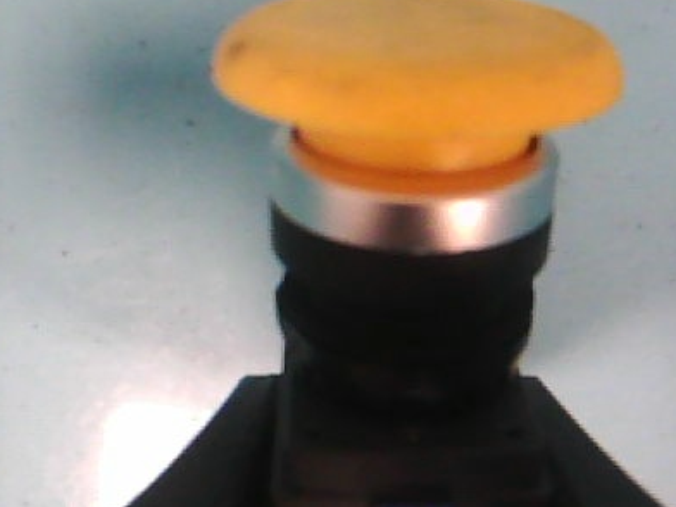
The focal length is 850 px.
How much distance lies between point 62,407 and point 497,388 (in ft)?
0.291

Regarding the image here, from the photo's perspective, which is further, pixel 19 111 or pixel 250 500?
pixel 19 111

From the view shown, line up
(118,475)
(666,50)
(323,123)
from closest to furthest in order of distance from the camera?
(323,123) → (666,50) → (118,475)

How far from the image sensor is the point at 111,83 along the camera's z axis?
0.140m

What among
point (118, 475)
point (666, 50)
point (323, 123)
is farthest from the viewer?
point (118, 475)

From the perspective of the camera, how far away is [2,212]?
146 millimetres

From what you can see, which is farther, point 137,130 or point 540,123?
point 137,130

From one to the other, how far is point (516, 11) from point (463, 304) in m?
0.035

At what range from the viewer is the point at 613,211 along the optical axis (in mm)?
142

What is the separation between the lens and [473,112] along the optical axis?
0.079 metres

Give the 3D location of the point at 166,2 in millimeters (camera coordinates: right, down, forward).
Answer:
(-27, -40, 137)

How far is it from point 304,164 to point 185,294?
2.63 inches

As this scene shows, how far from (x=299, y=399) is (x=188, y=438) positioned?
6.6cm

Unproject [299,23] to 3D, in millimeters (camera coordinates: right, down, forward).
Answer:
(-4, -25, 90)

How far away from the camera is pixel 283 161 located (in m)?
0.090

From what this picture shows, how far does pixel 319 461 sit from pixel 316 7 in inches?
1.97

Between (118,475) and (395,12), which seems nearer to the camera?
(395,12)

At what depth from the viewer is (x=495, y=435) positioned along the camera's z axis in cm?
9.2

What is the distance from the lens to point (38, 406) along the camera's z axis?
15.4cm

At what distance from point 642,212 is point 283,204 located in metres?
0.077

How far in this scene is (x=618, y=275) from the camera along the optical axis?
14.5 cm

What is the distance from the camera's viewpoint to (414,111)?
3.10 inches

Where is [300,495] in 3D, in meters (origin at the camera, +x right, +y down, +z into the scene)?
(-0.004, 0.025, 0.089)
